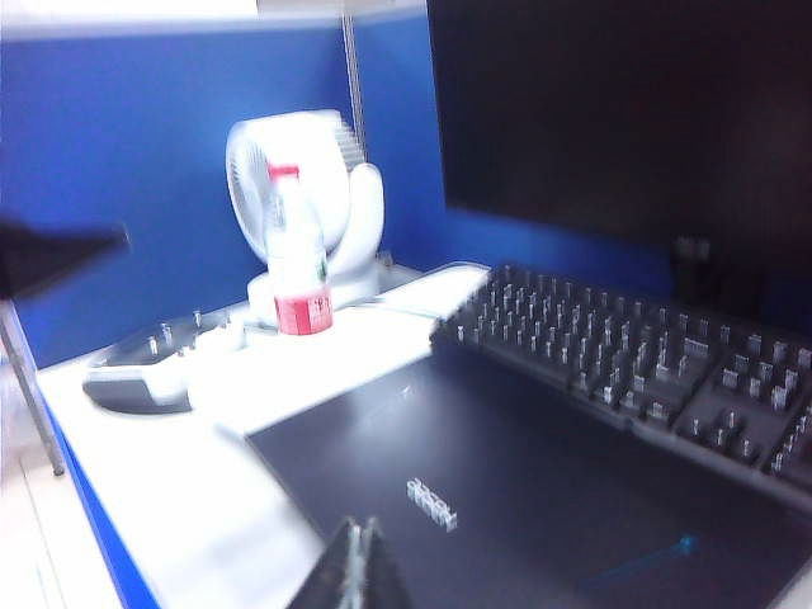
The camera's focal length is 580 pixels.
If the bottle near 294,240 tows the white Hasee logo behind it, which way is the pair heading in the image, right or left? Left
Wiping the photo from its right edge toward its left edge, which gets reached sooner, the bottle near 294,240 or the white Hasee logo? The white Hasee logo
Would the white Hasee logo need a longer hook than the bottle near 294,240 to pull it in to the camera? No
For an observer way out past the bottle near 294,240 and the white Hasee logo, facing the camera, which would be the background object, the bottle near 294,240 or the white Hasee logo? The white Hasee logo
